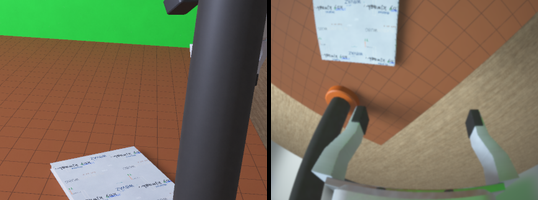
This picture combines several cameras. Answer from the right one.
Operator: how far apart the spot at column 458, row 135 and the spot at column 481, row 138
(A) 96 cm
(B) 197 cm
(C) 47 cm
(D) 405 cm
Robot: B
Operator: Does the spot at column 458, row 135 fall at a range of less than 79 cm from the camera?
(A) Yes
(B) No
Robot: B
Operator: I want to know how far the spot at column 380, row 32 is from the spot at column 355, row 33.
(A) 5 cm
(B) 2 cm
Robot: A
Operator: From this vantage point, how far off is the spot at column 380, row 32?
(A) 50 cm
(B) 26 cm
Robot: B
Operator: Work out how far the spot at column 503, row 133 is from the spot at column 344, row 79.
(A) 336 cm
(B) 220 cm
Robot: B
Operator: Camera-wise, the spot at column 344, row 79 or the spot at column 454, row 126, which is closer?
(A) the spot at column 454, row 126
(B) the spot at column 344, row 79
Robot: B
Operator: Estimate the depth separation of the spot at column 503, row 133 relative to the spot at column 355, row 33.
(A) 345 cm
(B) 735 cm
(C) 162 cm
Robot: C
